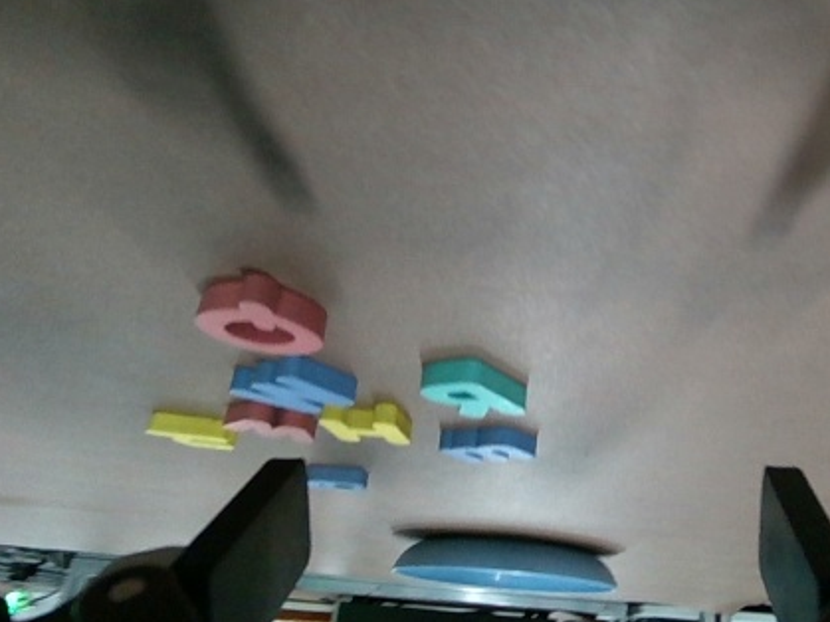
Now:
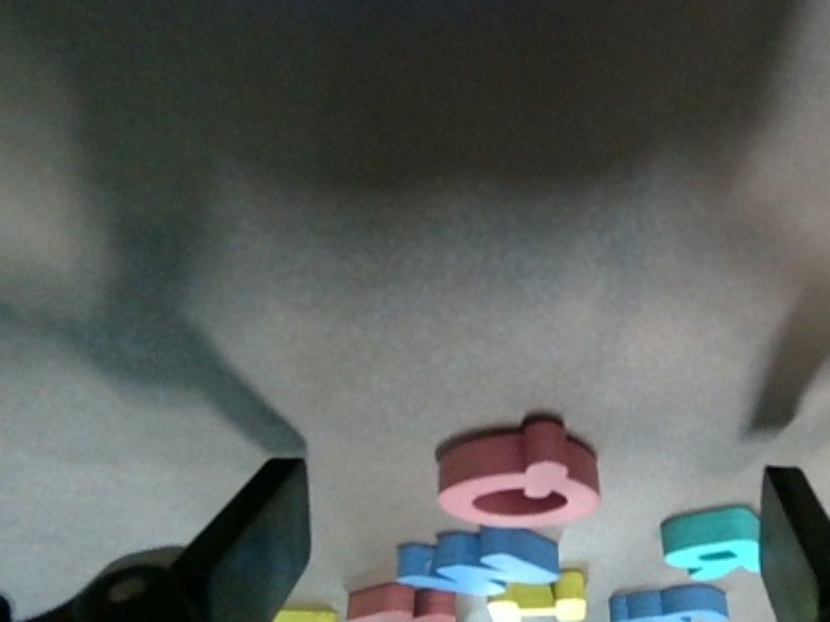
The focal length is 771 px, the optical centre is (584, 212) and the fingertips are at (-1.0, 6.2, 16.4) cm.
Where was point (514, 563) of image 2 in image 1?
[306, 386]
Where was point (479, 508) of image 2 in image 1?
[229, 332]
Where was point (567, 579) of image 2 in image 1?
[381, 406]
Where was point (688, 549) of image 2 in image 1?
[435, 387]
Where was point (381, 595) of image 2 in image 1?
[245, 406]
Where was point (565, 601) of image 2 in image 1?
[379, 424]
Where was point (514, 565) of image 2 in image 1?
[308, 388]
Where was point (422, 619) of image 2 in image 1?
[281, 430]
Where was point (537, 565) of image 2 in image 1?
[331, 390]
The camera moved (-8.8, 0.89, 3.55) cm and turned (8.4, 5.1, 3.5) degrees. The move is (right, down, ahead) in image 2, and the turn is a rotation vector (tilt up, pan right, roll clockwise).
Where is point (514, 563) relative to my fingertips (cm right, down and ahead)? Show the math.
In image 1: (306, 386)
Lens distortion: small
With the camera's turn undone = (306, 386) rotated by (-8.4, -5.1, -3.5) degrees = (226, 540)
Parallax in x = 226 − 514 = -288 px
Pixels from centre = 226 − 584 = -358 px
Depth = (focal length × move right − pixels from centre × move ahead) / parallax = (771 × (-8.8) − (-358) × 3.55) / (-288) = (-6784.8 − (-1270.9)) / (-288) = -5513.9 / (-288) = 19.1 cm
Right of the camera = (x − centre x) × depth / focal length = (514 − 584) × 19.1 / 771 = -1.7 cm
Down from the camera = (y − centre y) × depth / focal length = (563 − 212) × 19.1 / 771 = 8.7 cm
From the fingertips = (right, down, depth) − fingertips = (-1.7, 8.7, 19.1) − (-1.0, 6.2, 16.4) = (-0.7, 2.5, 2.7) cm
Between the fingers? no
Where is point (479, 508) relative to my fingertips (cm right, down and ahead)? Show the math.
In image 1: (229, 332)
Lens distortion: small
With the camera's turn undone = (229, 332) rotated by (-8.4, -5.1, -3.5) degrees = (139, 486)
Parallax in x = 139 − 479 = -340 px
Pixels from centre = 139 − 584 = -445 px
Depth = (focal length × move right − pixels from centre × move ahead) / parallax = (771 × (-8.8) − (-445) × 3.55) / (-340) = (-6784.8 − (-1579.75)) / (-340) = -5205.05 / (-340) = 15.3 cm
Right of the camera = (x − centre x) × depth / focal length = (479 − 584) × 15.3 / 771 = -2.1 cm
Down from the camera = (y − centre y) × depth / focal length = (508 − 212) × 15.3 / 771 = 5.9 cm
From the fingertips = (right, down, depth) − fingertips = (-2.1, 5.9, 15.3) − (-1.0, 6.2, 16.4) = (-1.1, -0.3, -1.1) cm
Between the fingers? yes
